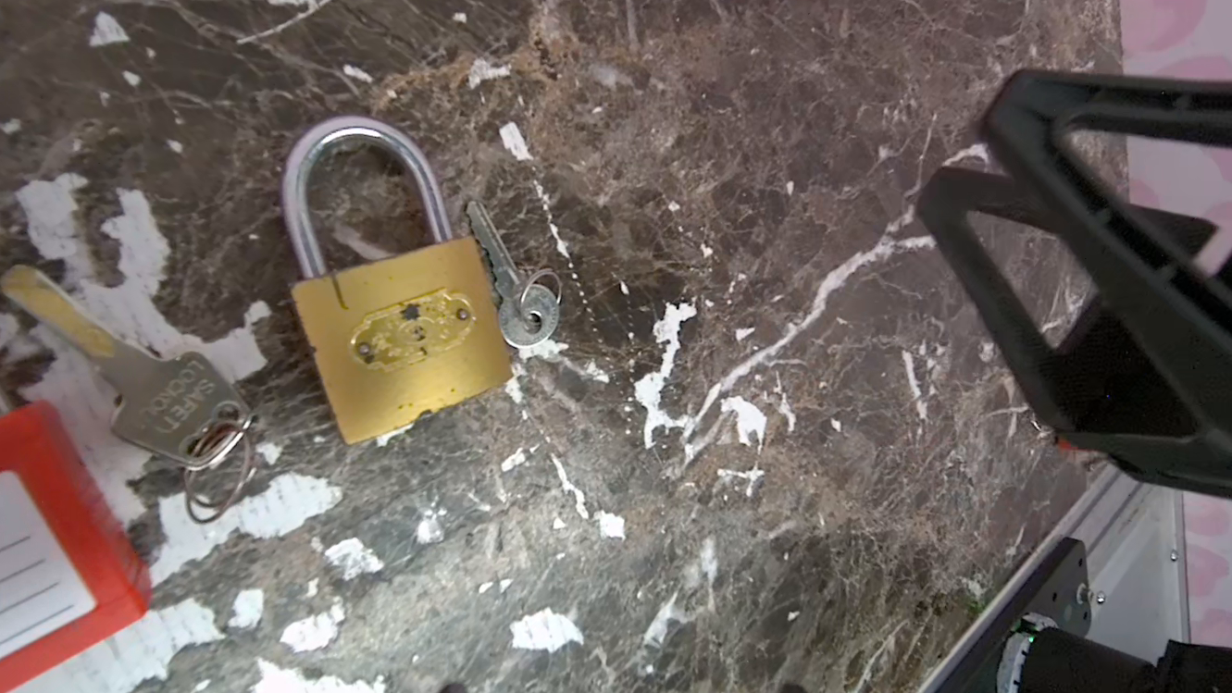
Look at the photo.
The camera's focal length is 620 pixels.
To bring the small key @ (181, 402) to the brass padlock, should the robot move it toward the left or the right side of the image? right
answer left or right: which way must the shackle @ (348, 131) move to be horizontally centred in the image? right
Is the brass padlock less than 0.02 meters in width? no
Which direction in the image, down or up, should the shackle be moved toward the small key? down
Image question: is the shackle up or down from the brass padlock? up
